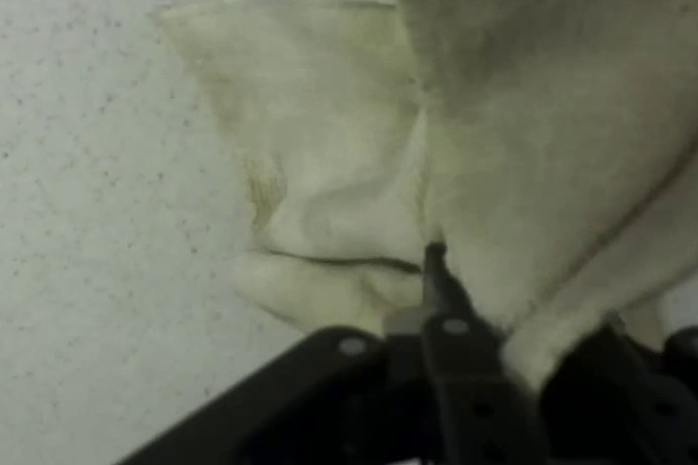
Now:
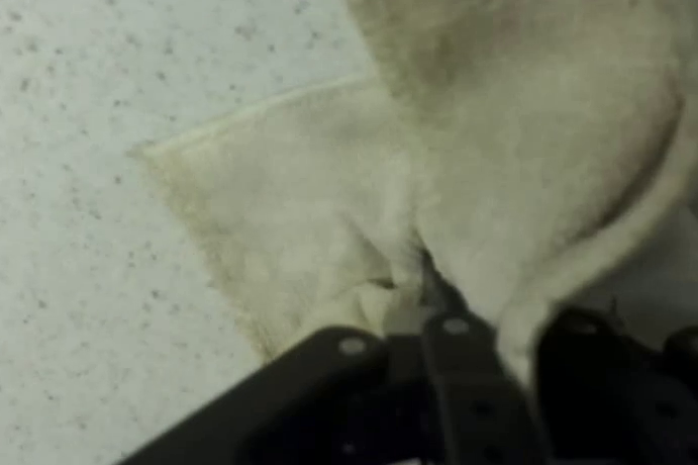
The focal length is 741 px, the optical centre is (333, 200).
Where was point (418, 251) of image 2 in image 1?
moved
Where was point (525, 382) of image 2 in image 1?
on the gripper
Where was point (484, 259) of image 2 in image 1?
moved
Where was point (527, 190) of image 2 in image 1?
moved
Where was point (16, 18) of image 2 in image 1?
out of view
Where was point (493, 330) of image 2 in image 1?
on the gripper
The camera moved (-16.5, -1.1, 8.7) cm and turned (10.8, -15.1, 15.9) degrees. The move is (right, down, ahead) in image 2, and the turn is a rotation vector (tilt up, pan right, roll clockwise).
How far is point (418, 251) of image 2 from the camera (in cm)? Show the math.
In image 1: it moved, so can't triangulate
Depth ~ 16.3 cm
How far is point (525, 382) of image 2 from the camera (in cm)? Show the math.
In image 1: it moves with the camera, so can't triangulate
Depth ~ 11.6 cm
